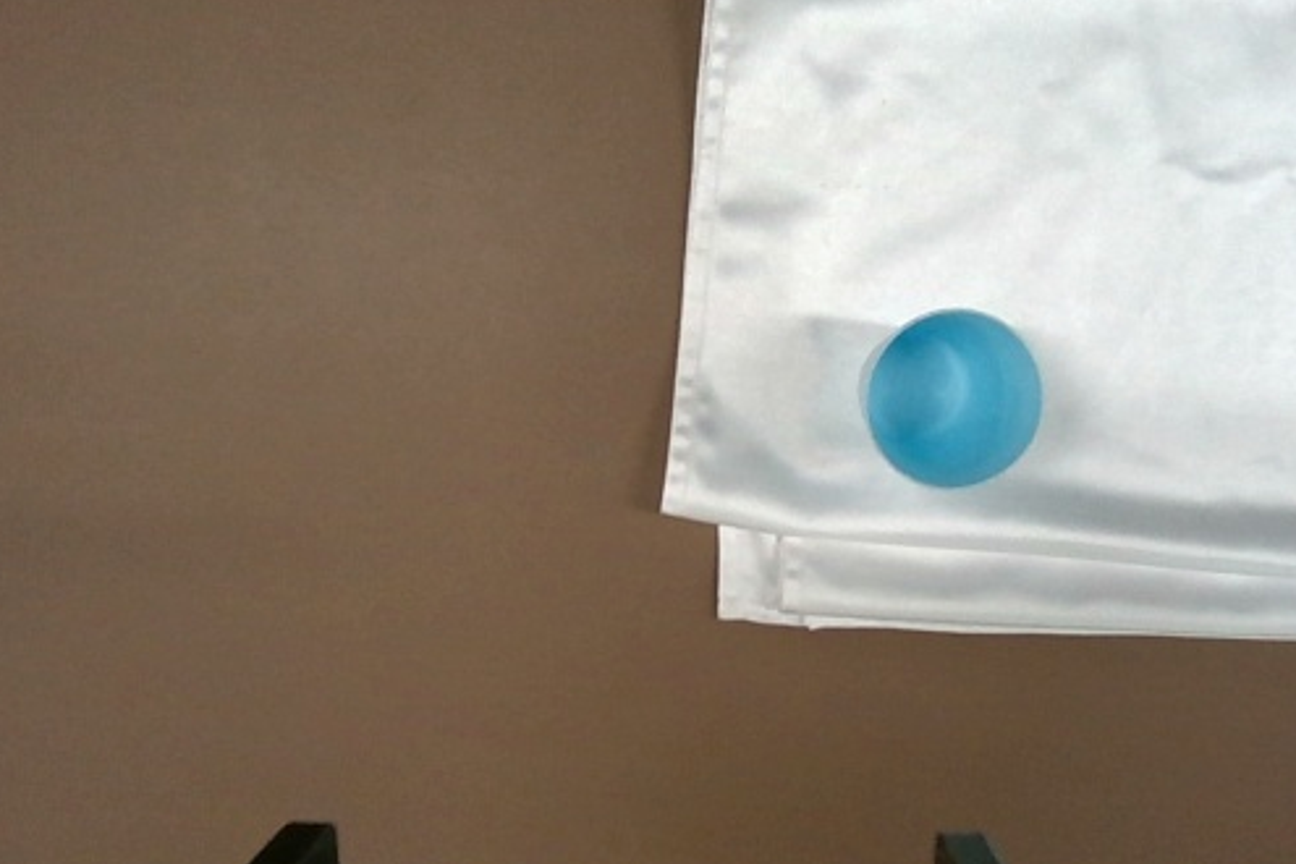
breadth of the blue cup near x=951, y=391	3.1 inches
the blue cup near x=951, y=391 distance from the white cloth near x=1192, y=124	7.3 inches
